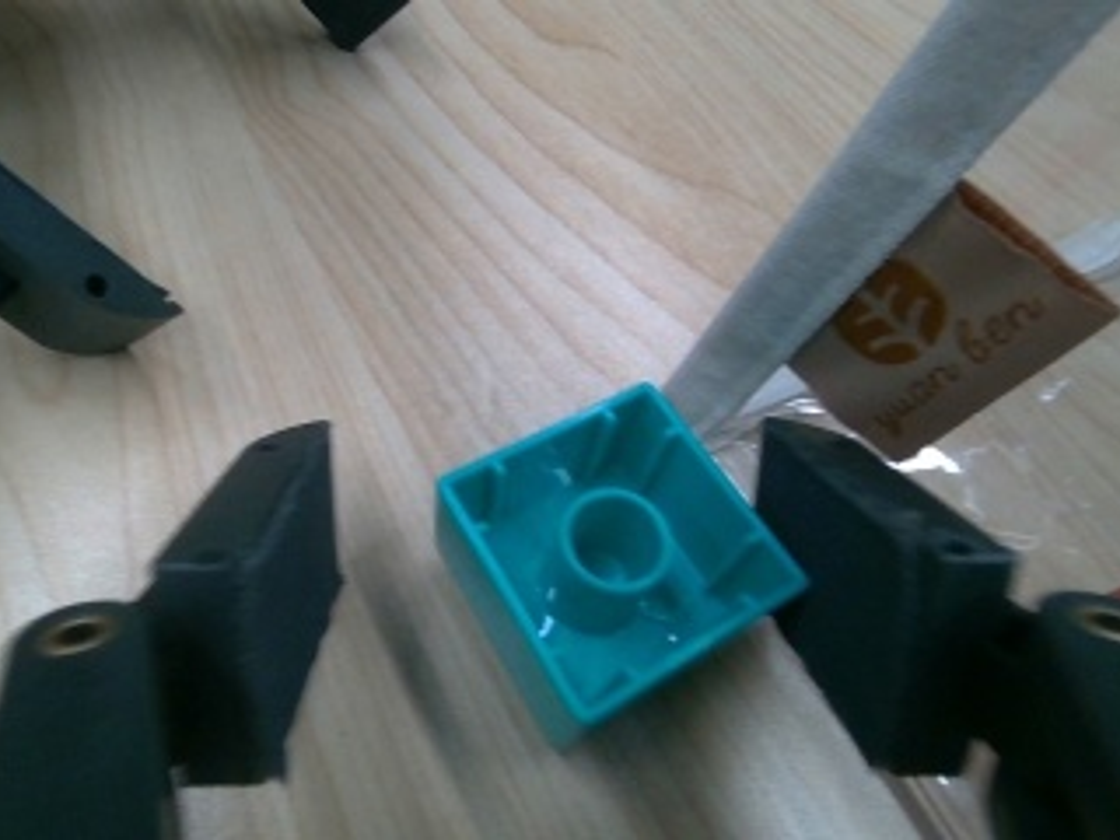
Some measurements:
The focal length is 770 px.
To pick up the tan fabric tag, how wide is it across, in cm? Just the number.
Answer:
1.7
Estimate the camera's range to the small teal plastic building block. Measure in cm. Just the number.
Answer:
8.4
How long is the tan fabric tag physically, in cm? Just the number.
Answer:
2.4
